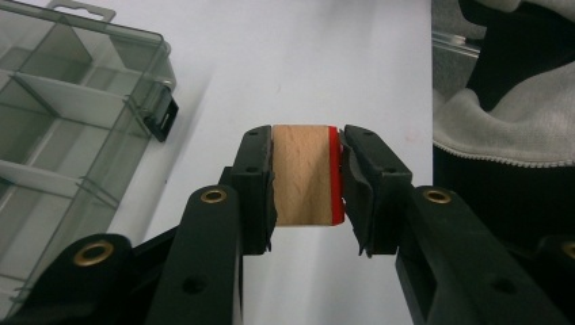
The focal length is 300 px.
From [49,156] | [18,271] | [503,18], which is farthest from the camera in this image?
[503,18]

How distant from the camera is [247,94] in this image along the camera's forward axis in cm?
21.5

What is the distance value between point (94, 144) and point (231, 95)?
0.311 ft

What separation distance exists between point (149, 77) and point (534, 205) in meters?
0.248

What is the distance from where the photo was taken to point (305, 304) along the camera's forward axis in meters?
0.160

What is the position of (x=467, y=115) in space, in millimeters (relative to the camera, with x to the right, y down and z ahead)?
(149, -39, 243)

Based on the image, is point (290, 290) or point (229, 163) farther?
point (229, 163)

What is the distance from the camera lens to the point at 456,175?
0.221m

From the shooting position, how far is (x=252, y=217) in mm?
82

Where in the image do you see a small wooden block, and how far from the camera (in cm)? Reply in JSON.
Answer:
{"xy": [301, 175], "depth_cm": 9.3}

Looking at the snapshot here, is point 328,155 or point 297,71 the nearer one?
point 328,155

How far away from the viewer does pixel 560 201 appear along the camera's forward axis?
177 mm

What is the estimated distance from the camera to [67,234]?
0.129m

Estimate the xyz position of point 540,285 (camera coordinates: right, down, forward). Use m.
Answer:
(0.055, 0.027, 0.063)

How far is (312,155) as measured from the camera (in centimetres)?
9.4

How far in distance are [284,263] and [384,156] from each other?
0.106m

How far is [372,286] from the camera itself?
16.7cm

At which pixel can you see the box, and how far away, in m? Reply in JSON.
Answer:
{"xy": [61, 127], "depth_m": 0.189}

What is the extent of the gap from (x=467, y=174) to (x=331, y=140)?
0.168 metres
